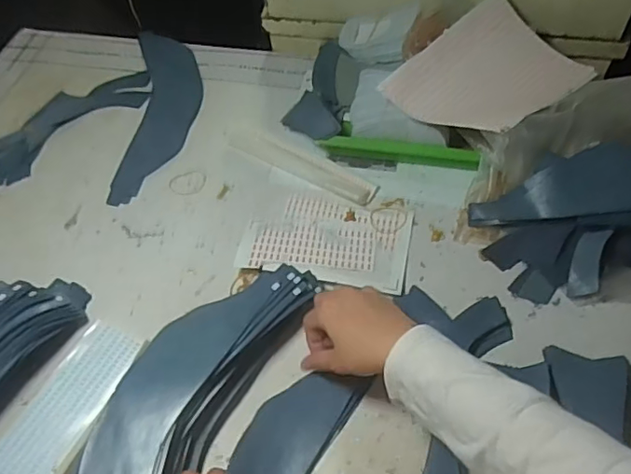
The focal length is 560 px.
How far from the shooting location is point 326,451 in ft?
1.630

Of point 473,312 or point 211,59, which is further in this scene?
point 211,59

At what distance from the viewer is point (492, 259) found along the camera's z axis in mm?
595

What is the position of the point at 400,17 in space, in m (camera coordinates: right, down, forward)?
(0.108, -0.279, 0.710)

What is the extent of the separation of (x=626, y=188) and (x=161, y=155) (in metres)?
0.531

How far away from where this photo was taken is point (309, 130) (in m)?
0.696

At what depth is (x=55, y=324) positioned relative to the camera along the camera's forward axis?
1.806 ft

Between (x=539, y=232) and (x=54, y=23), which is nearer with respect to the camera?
(x=539, y=232)

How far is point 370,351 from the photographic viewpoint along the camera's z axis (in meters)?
0.457

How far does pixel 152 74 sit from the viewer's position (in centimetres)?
80.6

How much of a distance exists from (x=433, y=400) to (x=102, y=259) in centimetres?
41.0

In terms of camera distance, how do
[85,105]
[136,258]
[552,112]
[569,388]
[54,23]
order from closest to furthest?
[569,388] → [552,112] → [136,258] → [85,105] → [54,23]

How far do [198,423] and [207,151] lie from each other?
1.156 feet

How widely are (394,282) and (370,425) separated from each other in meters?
0.149

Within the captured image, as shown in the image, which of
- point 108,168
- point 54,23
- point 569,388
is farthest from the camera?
point 54,23

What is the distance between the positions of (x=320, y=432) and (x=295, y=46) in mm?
533

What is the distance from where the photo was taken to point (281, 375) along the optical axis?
53.7cm

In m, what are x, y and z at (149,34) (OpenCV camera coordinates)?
(-0.255, -0.310, 0.858)

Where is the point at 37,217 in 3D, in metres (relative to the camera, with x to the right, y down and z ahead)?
(-0.332, -0.023, 0.668)

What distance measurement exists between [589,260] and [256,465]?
0.369 meters

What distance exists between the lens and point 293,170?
0.674 m

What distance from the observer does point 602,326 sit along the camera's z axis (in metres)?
0.547
